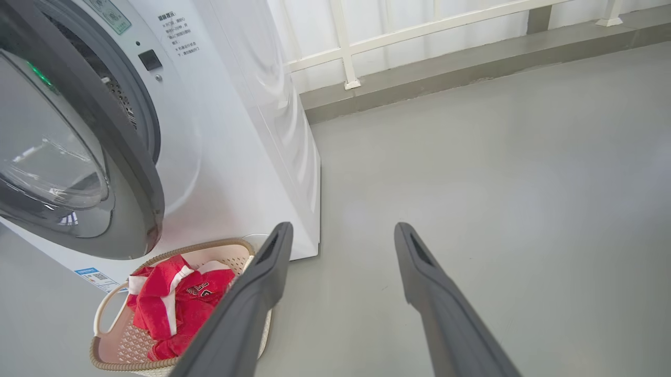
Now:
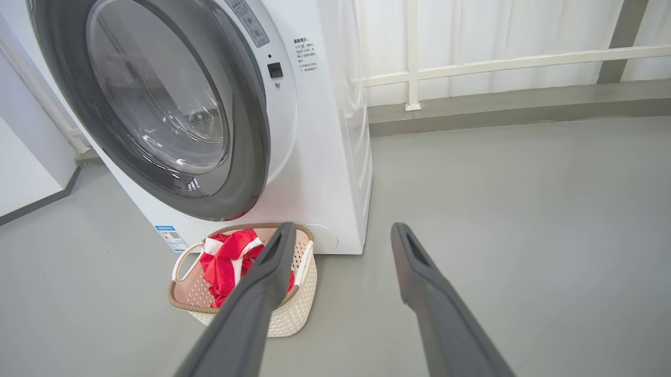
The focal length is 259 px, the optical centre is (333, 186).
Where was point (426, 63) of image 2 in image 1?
[358, 36]
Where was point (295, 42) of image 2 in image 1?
[161, 19]
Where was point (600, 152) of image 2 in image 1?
[538, 100]
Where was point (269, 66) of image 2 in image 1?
[141, 56]
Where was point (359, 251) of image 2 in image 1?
[314, 252]
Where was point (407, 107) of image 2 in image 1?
[346, 85]
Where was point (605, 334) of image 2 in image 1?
[574, 290]
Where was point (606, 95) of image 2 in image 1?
[537, 44]
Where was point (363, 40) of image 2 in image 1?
[286, 19]
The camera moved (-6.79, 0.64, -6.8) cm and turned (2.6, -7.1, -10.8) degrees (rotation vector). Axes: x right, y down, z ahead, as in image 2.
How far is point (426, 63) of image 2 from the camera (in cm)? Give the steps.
Match in image 1: (358, 36)
Lens distortion: small
With the camera's turn undone = (358, 36) rotated by (-2.6, 7.1, 10.8) degrees = (417, 58)
Parallax in x = 417 − 426 = -9 px, too small to triangulate
Estimated depth ≈ 124.3 cm
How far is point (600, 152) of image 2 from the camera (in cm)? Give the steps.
Match in image 1: (538, 100)
Lens distortion: too large to triangulate
Estimated depth ≈ 83.3 cm
